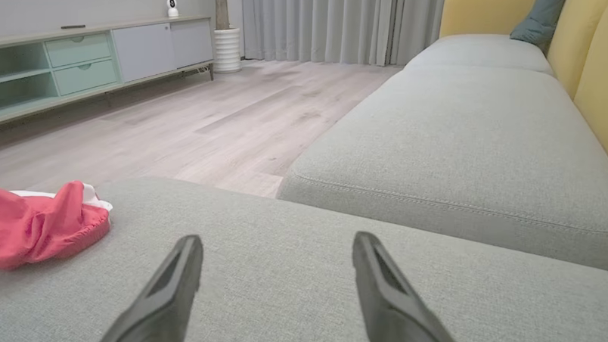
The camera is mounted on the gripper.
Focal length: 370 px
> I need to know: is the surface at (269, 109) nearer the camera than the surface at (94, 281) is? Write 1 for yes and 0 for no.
0
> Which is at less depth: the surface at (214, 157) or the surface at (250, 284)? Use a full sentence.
Comparing how far the surface at (214, 157) and the surface at (250, 284) are from the camera, the nearer is the surface at (250, 284).
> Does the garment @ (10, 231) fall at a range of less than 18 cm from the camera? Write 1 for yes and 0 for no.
0
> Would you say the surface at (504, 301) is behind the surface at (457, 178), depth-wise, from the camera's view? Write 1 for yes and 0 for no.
0
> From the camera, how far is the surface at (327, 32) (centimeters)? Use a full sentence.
Looking through the camera, the surface at (327, 32) is about 391.4 cm away.
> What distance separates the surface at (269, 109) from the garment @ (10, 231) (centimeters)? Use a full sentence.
The straight-line distance between the surface at (269, 109) and the garment @ (10, 231) is 207.6 cm.
